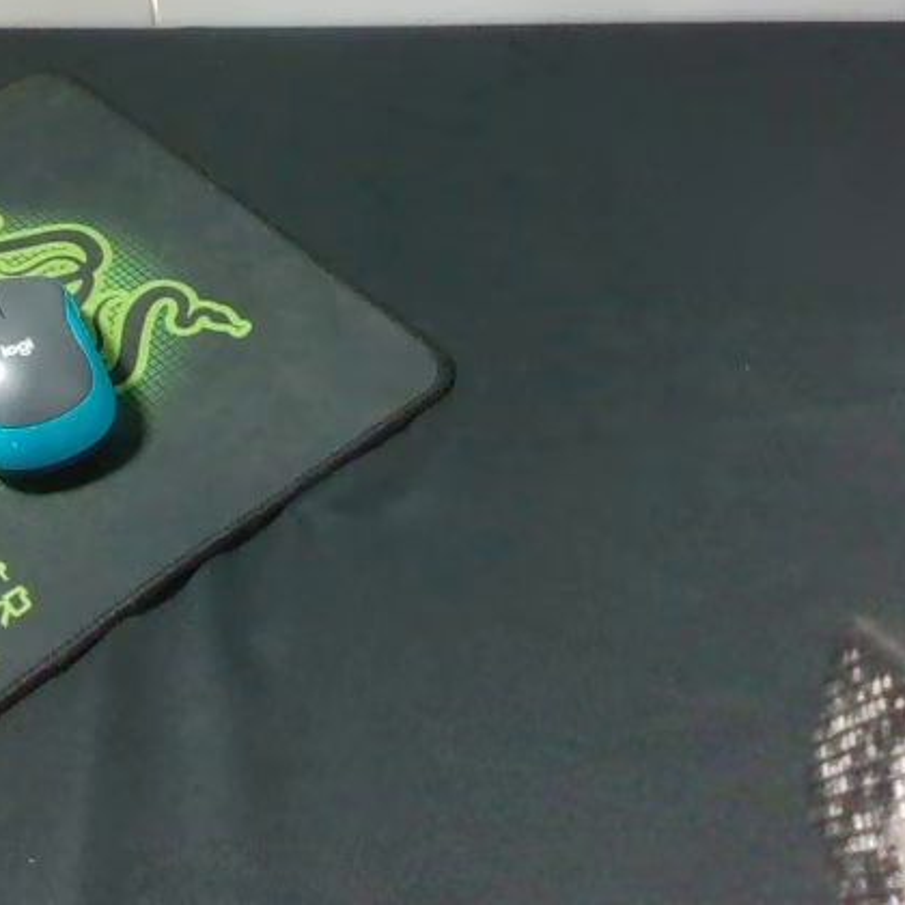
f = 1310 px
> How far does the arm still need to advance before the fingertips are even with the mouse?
326 mm.
